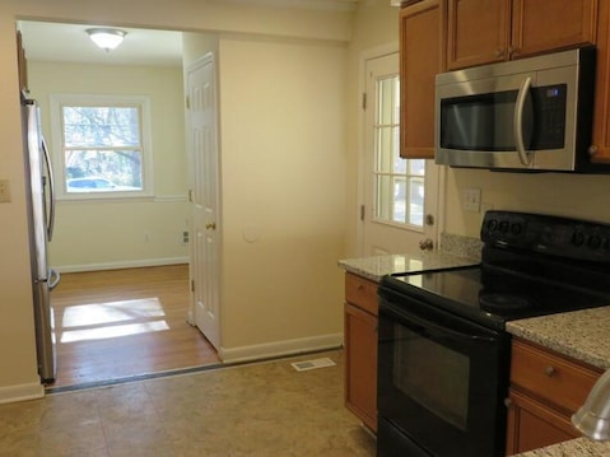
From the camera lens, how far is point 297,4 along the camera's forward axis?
11.8 ft

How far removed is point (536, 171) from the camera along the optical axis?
2099 mm

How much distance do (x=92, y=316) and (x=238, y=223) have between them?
6.56 feet

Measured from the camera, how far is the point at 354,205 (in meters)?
3.88

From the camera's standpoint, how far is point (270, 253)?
151 inches

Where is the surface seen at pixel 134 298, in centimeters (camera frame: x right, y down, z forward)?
(-165, 68, 548)

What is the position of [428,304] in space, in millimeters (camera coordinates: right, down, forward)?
(450, 279, 2109)

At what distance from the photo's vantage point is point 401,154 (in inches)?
112

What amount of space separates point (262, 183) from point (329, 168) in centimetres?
48

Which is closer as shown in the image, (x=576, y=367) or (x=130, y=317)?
(x=576, y=367)

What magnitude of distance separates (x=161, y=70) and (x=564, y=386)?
6.12m

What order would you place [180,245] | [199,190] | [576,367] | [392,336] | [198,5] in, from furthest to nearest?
[180,245], [199,190], [198,5], [392,336], [576,367]

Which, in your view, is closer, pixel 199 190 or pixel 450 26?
pixel 450 26

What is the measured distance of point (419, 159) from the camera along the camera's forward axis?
3.01 m

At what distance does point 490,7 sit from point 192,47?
97.1 inches

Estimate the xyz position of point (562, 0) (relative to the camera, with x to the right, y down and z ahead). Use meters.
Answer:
(0.85, -0.76, 1.94)

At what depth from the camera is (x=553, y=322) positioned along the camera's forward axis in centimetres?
177

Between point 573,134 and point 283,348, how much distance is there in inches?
100

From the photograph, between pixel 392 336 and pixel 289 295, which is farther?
pixel 289 295

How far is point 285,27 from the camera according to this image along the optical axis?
360 centimetres

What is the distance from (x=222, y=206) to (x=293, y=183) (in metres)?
0.51

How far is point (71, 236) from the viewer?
6.58 metres

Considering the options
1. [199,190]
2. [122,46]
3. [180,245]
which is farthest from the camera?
[180,245]
